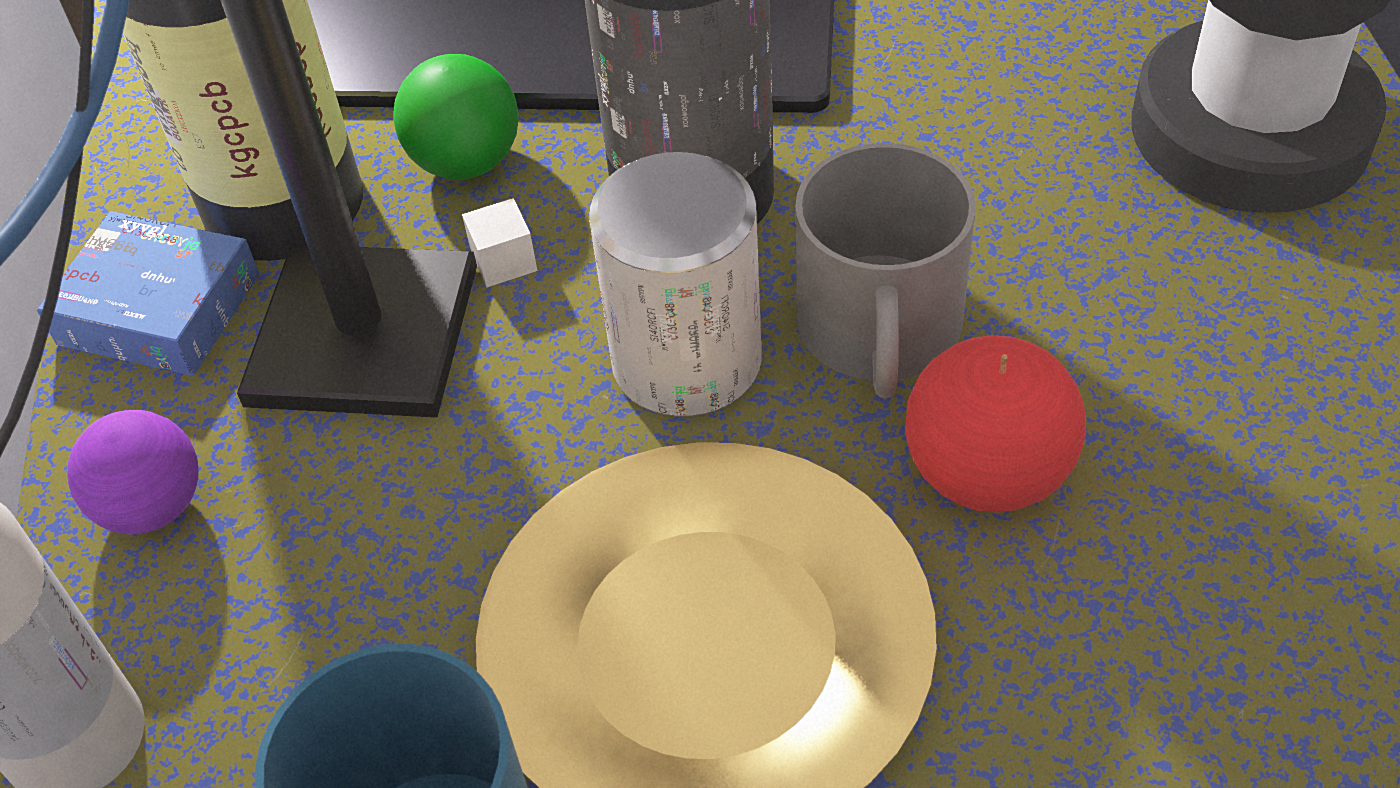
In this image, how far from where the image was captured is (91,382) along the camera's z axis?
2.647ft

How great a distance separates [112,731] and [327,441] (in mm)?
176

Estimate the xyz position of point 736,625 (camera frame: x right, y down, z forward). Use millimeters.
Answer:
(16, 100, 695)

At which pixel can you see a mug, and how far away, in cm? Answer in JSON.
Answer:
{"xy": [882, 227], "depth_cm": 81.0}

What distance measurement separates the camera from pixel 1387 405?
0.754 meters

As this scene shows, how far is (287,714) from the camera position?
569mm

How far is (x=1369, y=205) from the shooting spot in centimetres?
83.5

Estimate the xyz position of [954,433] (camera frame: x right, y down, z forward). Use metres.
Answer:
(0.108, 0.017, 0.683)

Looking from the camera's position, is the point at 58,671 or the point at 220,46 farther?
the point at 220,46

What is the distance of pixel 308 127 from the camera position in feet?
2.281

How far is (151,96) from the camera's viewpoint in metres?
0.785

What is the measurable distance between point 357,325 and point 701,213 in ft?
0.645

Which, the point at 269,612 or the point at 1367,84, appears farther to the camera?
the point at 1367,84

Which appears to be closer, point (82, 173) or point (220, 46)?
point (220, 46)

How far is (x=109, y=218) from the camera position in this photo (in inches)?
33.04

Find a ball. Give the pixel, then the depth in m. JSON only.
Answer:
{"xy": [132, 472], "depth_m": 0.707}

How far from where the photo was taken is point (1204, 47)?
2.693 feet

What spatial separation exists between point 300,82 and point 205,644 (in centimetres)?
24.9

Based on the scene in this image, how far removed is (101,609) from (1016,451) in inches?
16.21
